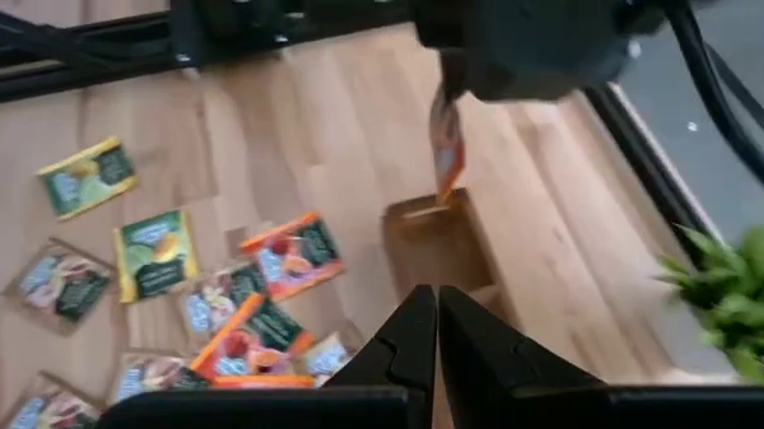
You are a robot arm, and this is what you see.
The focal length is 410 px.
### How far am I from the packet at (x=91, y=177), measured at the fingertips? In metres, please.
approx. 0.431 metres

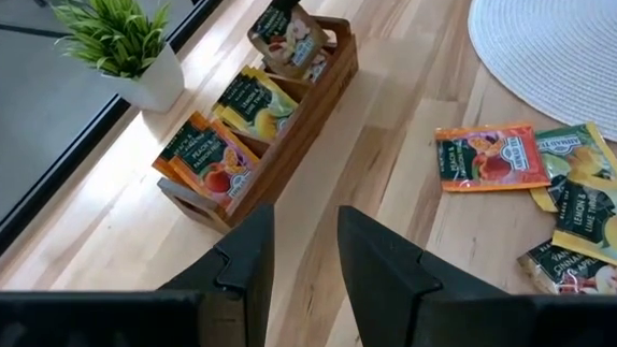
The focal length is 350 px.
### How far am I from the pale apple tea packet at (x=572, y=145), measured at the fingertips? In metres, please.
approx. 0.282 metres

